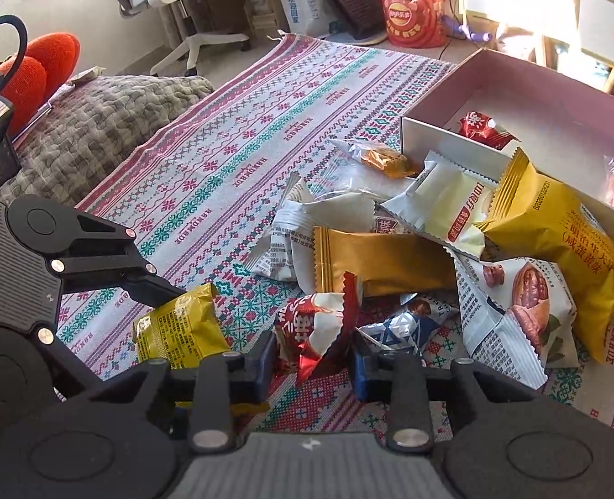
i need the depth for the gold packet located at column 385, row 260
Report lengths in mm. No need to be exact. 174 millimeters.
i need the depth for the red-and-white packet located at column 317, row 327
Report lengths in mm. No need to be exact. 120 millimeters.
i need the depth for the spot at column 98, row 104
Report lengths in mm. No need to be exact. 392 millimeters.
